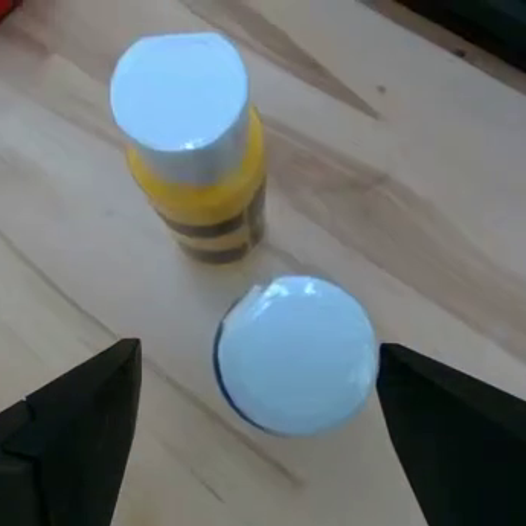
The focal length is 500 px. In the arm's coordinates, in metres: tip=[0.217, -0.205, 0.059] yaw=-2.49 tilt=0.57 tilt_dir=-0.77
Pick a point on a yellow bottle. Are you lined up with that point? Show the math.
Yellow bottle: at (183, 145)
Going straight down, the gripper lands at: (263, 360)
Offset right in the picture ≈ -0.014 m
Offset up in the picture ≈ 0.038 m
Picture right, in the arm's axes = (cos(yaw), sin(yaw)) = (cos(-2.49), sin(-2.49)) = (-0.795, -0.606)
Picture up, in the arm's axes = (-sin(yaw), cos(yaw)) = (0.606, -0.795)
Move = offset right × picture right + offset up × picture up = -0.014 × (-0.795, -0.606) + 0.038 × (0.606, -0.795) = (0.034, -0.022) m
Target = tip + move = (0.217, -0.205) + (0.034, -0.022) = (0.251, -0.227) m
Distance to move = √(0.034² + (-0.022)²) = 0.040 m
Lined up (within 0.02 m)? 0.040 ≥ 0.02, so no
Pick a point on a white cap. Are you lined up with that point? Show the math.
White cap: at (296, 354)
Going straight down, the gripper lands at: (263, 360)
Offset right in the picture ≈ 0.006 m
Offset up in the picture ≈ 0.000 m
Picture right, in the arm's axes = (cos(yaw), sin(yaw)) = (cos(-2.49), sin(-2.49)) = (-0.795, -0.606)
Picture up, in the arm's axes = (-sin(yaw), cos(yaw)) = (0.606, -0.795)
Move = offset right × picture right + offset up × picture up = 0.006 × (-0.795, -0.606) + 0.000 × (0.606, -0.795) = (-0.005, -0.004) m
Target = tip + move = (0.217, -0.205) + (-0.005, -0.004) = (0.212, -0.209) m
Distance to move = √((-0.005)² + (-0.004)²) = 0.006 m
Lined up (within 0.02 m)? 0.006 < 0.02, so yes
